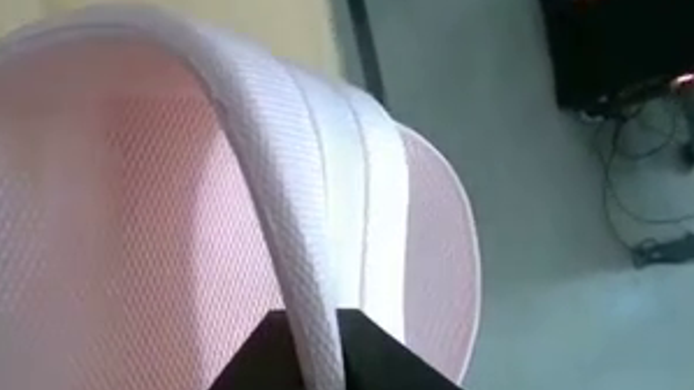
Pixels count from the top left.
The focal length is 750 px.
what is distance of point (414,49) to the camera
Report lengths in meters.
2.14
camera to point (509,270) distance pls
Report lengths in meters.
2.23
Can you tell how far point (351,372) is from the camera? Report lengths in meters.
0.08
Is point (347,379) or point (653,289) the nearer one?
point (347,379)
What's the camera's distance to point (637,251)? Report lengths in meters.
2.86
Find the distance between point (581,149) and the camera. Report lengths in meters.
2.73
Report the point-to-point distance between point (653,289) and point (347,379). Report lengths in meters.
3.03
